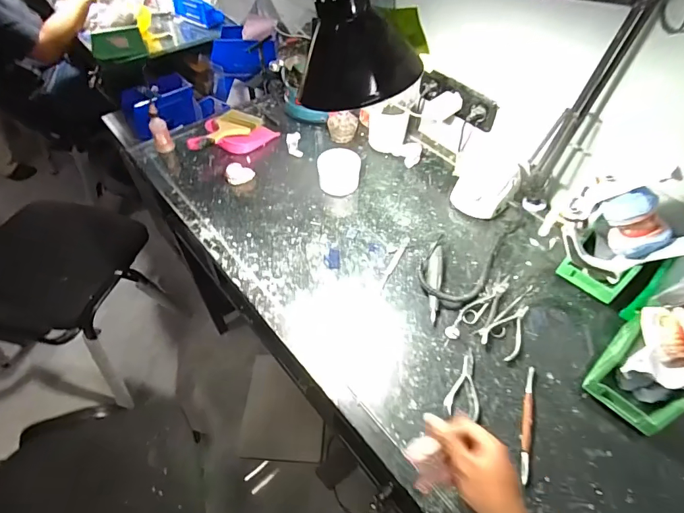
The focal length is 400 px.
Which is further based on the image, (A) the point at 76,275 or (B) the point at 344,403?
(A) the point at 76,275

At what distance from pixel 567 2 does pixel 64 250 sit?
1437mm

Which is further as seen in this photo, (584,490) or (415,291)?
(415,291)

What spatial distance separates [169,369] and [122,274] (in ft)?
1.68

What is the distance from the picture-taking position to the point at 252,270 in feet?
2.55

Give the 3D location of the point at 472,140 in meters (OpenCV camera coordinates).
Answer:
(0.318, -0.284, 0.987)

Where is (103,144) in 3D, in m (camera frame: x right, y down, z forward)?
(-1.055, -0.493, 1.783)

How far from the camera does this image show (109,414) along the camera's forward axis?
38.08 inches

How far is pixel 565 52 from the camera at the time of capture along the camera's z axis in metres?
0.71

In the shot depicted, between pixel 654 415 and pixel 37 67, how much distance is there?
1.96 m

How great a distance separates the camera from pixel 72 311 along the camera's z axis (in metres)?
1.24

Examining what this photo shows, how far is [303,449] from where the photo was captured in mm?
1293

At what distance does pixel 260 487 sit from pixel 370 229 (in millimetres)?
932

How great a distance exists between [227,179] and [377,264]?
40.3 cm

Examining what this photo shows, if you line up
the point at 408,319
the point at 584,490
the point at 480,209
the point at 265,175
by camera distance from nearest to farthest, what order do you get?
the point at 584,490, the point at 408,319, the point at 480,209, the point at 265,175

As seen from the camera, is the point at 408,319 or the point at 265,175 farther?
the point at 265,175

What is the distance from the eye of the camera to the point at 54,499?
2.695 ft

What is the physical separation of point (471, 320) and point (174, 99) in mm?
1138

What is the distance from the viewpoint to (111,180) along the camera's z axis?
1.83m

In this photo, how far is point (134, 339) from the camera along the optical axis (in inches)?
60.26

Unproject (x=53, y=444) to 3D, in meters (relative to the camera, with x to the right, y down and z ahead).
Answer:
(-0.632, 0.412, 0.883)

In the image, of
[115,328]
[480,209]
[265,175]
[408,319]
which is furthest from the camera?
[115,328]

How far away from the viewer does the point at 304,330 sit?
2.337 ft
